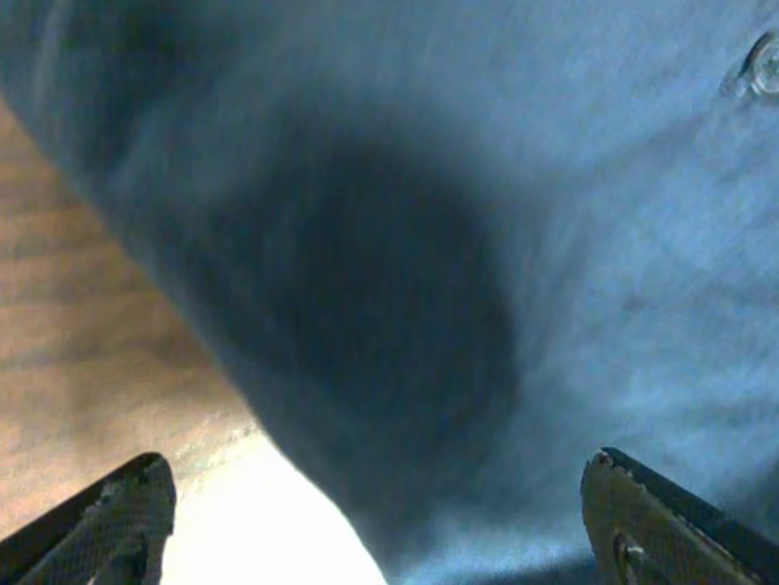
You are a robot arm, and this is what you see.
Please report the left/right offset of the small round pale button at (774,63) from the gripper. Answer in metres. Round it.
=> 0.11 to the right
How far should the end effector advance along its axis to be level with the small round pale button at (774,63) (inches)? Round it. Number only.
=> 3
